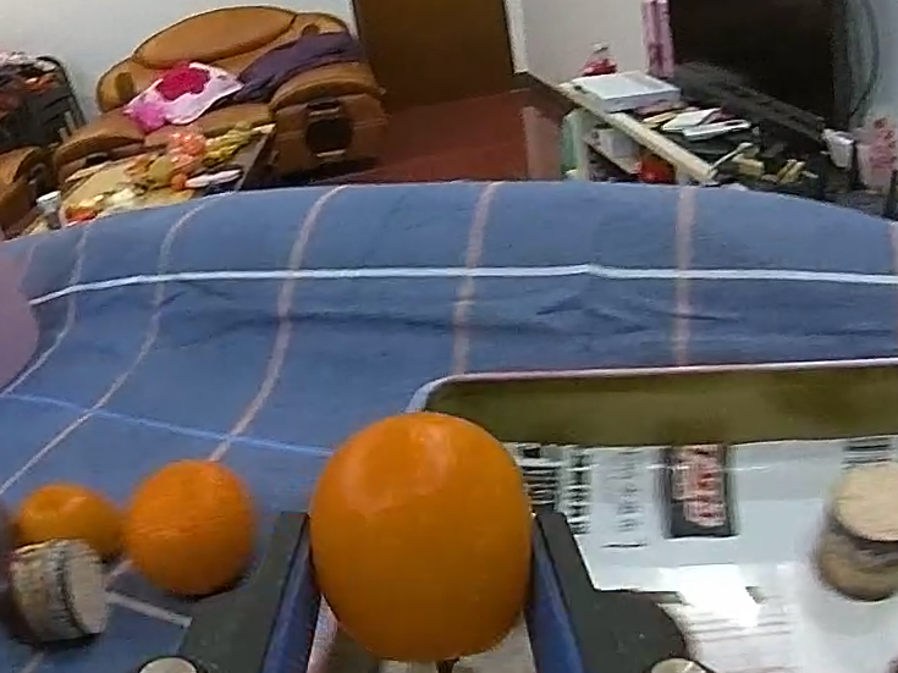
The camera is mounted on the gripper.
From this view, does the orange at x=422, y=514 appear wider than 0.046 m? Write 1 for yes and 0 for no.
0
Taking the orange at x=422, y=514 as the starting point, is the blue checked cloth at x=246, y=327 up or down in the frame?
up
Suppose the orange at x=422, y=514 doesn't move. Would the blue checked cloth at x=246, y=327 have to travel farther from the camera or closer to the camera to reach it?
closer
